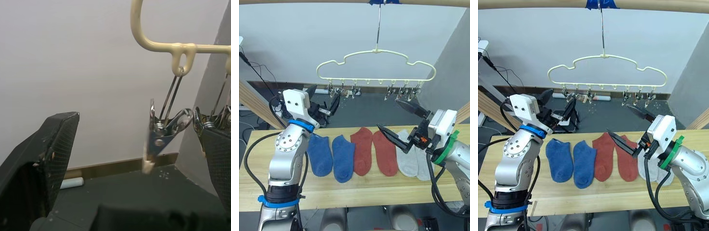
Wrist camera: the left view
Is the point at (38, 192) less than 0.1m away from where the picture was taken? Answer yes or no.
yes

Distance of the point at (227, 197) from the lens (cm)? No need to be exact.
8cm

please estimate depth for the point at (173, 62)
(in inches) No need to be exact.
7in

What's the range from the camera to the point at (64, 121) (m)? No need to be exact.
0.08m

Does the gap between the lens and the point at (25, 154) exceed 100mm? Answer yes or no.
no

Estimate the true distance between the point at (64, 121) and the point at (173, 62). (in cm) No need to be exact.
14cm

